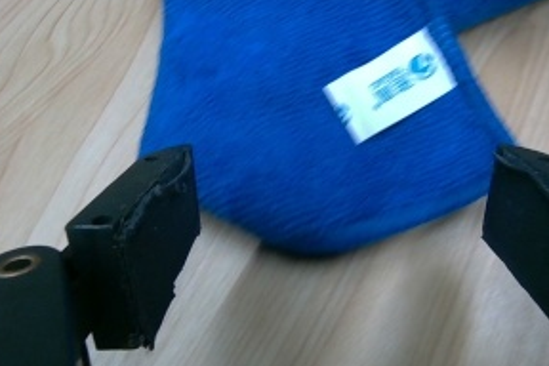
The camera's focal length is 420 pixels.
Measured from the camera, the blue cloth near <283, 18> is 14.0 cm away.
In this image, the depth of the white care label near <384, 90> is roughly 12.6 cm.
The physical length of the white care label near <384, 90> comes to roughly 3.6 cm.
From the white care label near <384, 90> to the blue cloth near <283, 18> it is 4.5 cm.
